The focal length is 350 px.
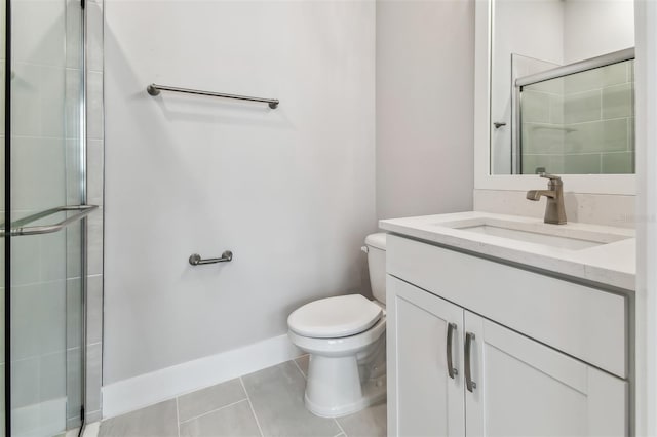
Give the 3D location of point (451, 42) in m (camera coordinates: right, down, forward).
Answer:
(0.56, -0.81, 1.61)

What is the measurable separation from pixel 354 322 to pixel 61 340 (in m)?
1.09

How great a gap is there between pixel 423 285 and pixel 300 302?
1091 millimetres

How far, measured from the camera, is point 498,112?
4.70 ft

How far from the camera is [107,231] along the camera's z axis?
4.91 feet

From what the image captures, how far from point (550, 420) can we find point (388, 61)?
6.15 ft

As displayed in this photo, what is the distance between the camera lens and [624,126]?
1055 mm

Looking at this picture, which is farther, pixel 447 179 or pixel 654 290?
pixel 447 179

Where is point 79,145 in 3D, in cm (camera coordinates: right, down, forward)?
(-99, -29, 139)

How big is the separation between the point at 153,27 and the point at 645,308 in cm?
187

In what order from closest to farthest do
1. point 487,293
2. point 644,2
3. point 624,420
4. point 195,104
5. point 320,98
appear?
point 644,2 → point 624,420 → point 487,293 → point 195,104 → point 320,98

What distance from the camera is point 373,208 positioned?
7.24 ft

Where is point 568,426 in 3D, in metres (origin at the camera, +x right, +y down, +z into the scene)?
(0.47, 0.40, 0.68)

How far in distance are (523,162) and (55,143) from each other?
1.69m

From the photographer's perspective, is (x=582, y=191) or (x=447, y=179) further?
(x=447, y=179)

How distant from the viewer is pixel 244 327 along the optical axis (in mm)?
1837

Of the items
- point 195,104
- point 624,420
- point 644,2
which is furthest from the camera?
point 195,104

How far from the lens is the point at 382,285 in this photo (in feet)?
5.77

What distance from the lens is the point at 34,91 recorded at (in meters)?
1.01

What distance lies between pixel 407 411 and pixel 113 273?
131 centimetres

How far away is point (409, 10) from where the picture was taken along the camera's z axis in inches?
72.9

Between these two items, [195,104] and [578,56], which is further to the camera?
[195,104]

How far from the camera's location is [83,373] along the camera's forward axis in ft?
4.74
